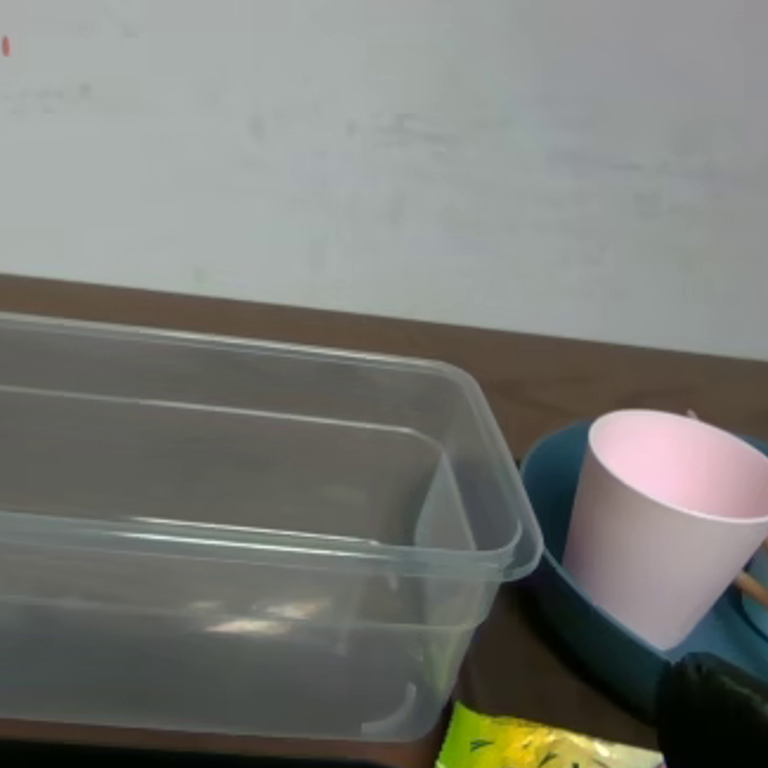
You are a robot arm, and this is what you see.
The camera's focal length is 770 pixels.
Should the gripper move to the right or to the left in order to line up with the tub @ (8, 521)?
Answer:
left
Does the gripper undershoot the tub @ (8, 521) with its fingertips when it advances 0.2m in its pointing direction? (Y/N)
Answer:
N
